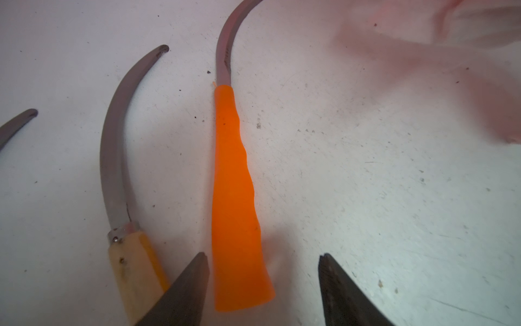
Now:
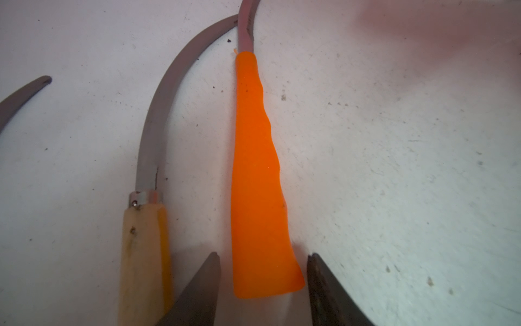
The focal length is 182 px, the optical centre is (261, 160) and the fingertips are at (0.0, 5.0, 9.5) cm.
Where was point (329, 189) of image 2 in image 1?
[298, 208]
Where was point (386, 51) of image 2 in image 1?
[347, 81]
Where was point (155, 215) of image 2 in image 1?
[137, 241]
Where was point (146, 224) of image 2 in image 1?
[132, 251]
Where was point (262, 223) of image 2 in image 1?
[238, 246]
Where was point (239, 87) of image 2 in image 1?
[217, 119]
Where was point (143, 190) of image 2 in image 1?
[120, 226]
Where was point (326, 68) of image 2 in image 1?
[295, 97]
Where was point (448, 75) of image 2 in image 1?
[399, 102]
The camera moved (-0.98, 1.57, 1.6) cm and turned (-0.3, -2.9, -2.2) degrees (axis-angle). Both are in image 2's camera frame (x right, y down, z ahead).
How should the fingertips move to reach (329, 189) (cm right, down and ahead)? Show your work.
In image 1: (298, 208)
Lens distortion: small
Corrected for the turn = (298, 208) rotated by (0.3, 2.9, 2.2) degrees = (306, 209)
Parallax in x = 306 - 329 = -23 px
Pixels from centre = 306 - 261 = 45 px
Depth = (focal length * move right - pixels from centre * move ahead) / parallax = (182 * (-0.98) - 45 * 1.6) / (-23) = (-178.36 - 72) / (-23) = -250.36 / (-23) = 10.9 cm
Right of the camera: about 4.0 cm
Down from the camera: about 1.6 cm
From the fingertips = (right, down, depth) - fingertips = (4.0, 1.6, 10.9) - (0.0, 5.0, 9.5) = (4.0, -3.4, 1.4) cm
Would the fingertips close on that exact spot? no
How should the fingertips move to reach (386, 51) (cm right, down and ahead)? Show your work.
In image 1: (347, 81)
Lens distortion: small
Corrected for the turn = (347, 81) rotated by (0.3, 2.9, 2.2) degrees = (362, 81)
Parallax in y = 81 - 51 = 30 px
Pixels from centre = 81 - 160 = -79 px
Depth = (focal length * move down - pixels from centre * move ahead) / parallax = (182 * 1.57 - (-79) * 1.6) / 30 = (285.74 - (-126.4)) / 30 = 412.14 / 30 = 13.7 cm
Right of the camera: about 9.4 cm
Down from the camera: about -7.6 cm
From the fingertips = (right, down, depth) - fingertips = (9.4, -7.6, 13.7) - (0.0, 5.0, 9.5) = (9.4, -12.6, 4.2) cm
Would the fingertips close on that exact spot? no
